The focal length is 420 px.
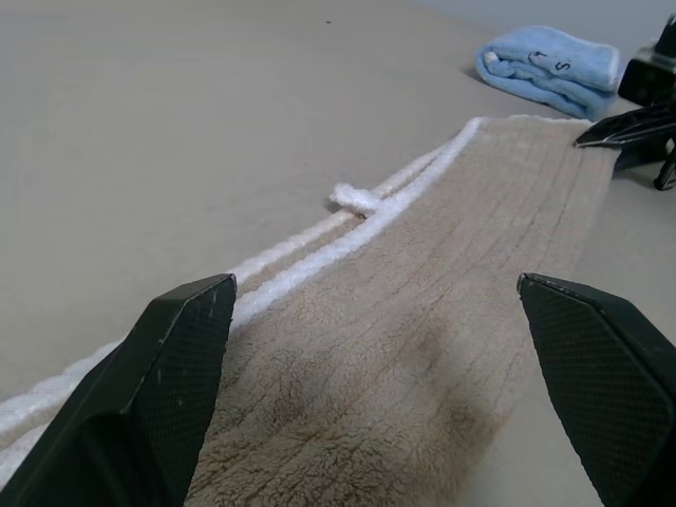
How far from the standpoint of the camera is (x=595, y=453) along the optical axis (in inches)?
2.87

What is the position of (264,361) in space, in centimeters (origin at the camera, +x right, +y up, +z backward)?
(-2.3, -3.4, -13.1)

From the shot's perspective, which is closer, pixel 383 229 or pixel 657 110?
pixel 383 229

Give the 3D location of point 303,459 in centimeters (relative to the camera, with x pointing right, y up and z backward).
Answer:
(-0.9, -5.3, -10.7)

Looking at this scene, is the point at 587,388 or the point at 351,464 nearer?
the point at 587,388

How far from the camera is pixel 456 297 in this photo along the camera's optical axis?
17.3cm

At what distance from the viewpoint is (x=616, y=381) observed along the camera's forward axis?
0.07 meters

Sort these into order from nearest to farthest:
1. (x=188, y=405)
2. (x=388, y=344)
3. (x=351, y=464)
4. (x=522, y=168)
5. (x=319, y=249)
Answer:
(x=188, y=405)
(x=351, y=464)
(x=388, y=344)
(x=319, y=249)
(x=522, y=168)

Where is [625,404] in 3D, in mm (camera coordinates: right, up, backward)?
(46, -24, -65)

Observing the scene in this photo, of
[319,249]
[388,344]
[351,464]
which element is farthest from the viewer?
[319,249]

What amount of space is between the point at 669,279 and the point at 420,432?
0.639 feet

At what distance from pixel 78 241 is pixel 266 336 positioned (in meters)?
0.11

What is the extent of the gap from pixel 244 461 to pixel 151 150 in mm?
209

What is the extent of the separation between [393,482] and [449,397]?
0.04m

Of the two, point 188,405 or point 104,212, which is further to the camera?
point 104,212

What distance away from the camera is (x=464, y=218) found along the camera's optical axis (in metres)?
0.23

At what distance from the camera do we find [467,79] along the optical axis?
0.46 meters

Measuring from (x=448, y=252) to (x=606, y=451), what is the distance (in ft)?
0.44

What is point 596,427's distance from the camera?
0.07m

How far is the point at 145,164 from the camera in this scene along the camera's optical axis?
0.24 metres

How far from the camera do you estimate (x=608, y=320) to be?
0.233 ft

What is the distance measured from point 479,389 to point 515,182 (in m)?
0.16

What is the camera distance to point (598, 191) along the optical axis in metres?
0.27
